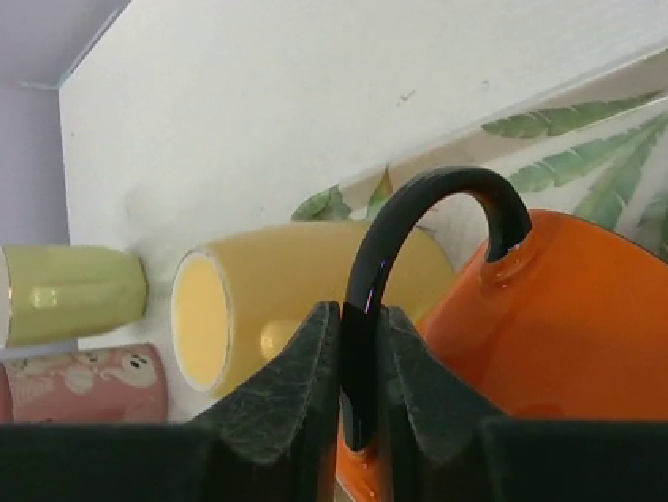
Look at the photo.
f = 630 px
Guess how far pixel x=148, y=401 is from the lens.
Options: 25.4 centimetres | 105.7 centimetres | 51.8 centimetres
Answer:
51.8 centimetres
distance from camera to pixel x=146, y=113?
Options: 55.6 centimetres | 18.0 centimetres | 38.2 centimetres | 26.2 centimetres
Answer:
55.6 centimetres
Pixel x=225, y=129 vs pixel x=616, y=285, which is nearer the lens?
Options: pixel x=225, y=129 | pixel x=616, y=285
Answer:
pixel x=616, y=285
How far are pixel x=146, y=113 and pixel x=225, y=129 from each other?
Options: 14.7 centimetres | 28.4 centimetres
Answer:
14.7 centimetres
